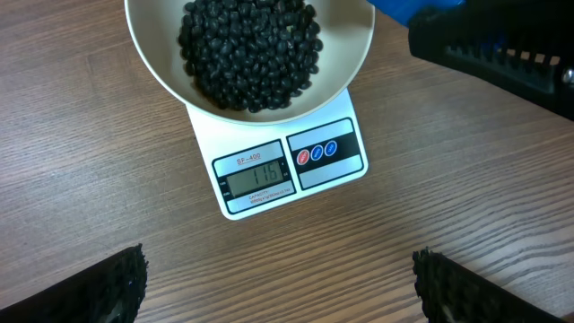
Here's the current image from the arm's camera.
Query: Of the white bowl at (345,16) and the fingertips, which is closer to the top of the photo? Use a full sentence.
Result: The white bowl at (345,16) is closer to the top edge than the fingertips.
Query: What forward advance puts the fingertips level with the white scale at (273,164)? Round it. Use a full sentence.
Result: The remaining forward travel before the fingers are even with the white scale at (273,164) is 18 centimetres.
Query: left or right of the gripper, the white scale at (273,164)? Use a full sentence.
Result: Relative to my fingers, the white scale at (273,164) is on my left.
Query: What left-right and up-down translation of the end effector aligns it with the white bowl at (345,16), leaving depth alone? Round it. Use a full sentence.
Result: Depth aside, aligning with the white bowl at (345,16) needs a move of 5 centimetres right and 7 centimetres up.
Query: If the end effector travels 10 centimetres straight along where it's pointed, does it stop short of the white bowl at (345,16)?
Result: yep
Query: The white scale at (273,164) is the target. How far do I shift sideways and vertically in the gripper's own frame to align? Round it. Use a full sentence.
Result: To line the gripper up with the white scale at (273,164) in its own frame, it should move 1 centimetre left and 5 centimetres down.
